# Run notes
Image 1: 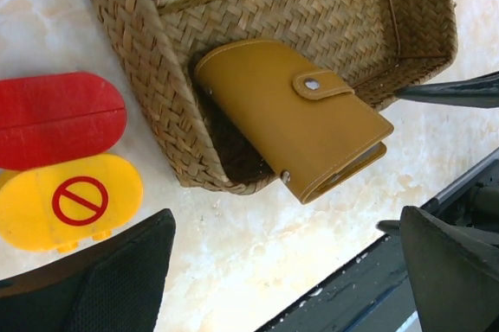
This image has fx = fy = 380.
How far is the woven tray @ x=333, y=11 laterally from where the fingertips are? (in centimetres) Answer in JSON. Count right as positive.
{"right_cm": 3.5}

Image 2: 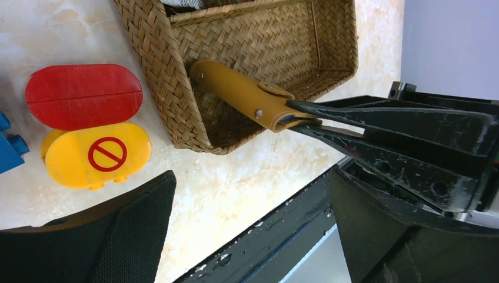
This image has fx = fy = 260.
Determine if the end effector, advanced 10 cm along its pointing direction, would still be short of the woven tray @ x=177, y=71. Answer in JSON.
{"value": false}

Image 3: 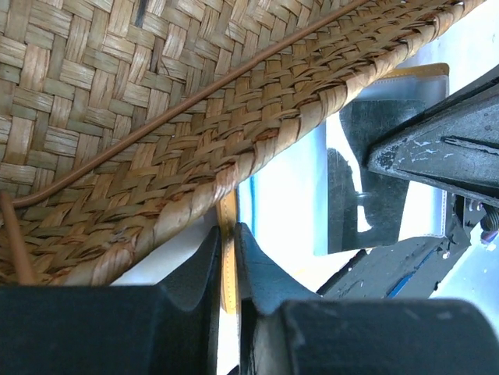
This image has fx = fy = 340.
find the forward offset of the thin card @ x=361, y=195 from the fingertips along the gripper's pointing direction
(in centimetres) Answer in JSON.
{"value_cm": 3.7}

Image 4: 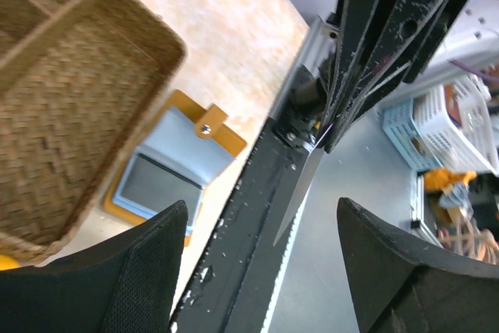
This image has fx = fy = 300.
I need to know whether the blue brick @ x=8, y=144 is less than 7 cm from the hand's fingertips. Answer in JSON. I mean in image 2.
{"value": false}

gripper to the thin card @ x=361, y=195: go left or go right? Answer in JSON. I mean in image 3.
{"value": "right"}

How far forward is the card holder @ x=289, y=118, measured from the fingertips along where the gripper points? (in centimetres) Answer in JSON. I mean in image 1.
{"value_cm": 7.2}

